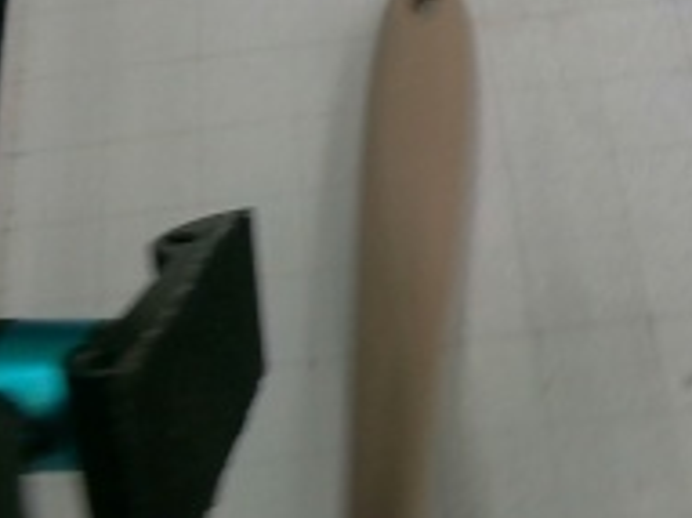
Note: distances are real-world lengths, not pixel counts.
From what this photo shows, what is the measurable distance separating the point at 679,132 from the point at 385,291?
76 mm

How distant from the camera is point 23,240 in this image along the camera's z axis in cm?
19.1

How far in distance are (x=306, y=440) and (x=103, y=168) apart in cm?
8.2

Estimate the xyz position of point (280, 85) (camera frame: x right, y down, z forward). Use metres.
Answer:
(-0.015, -0.042, 0.193)

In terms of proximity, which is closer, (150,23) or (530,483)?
(530,483)

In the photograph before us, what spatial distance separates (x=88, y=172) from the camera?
194 millimetres

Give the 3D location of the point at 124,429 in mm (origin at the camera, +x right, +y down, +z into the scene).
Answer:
(-19, 15, 72)

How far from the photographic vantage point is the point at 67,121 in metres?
0.199

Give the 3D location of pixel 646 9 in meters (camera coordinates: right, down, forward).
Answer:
(0.074, -0.061, 0.183)

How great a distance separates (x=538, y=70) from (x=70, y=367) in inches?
5.53

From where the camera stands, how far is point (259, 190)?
7.28 inches

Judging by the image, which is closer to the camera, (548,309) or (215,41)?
(548,309)

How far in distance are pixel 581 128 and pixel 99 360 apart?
13.3cm

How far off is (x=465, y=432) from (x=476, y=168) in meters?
0.059

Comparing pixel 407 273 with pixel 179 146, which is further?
pixel 179 146

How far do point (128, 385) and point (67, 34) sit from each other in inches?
6.35

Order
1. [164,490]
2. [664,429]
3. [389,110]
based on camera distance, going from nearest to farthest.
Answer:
[164,490] < [664,429] < [389,110]

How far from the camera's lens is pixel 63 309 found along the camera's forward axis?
183 millimetres

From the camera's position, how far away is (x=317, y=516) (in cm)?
15.9

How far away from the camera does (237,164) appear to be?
0.188 metres

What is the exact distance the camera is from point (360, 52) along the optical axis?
19.2 cm

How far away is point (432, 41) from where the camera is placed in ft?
0.597

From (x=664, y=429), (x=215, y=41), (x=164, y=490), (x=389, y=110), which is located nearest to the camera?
(x=164, y=490)
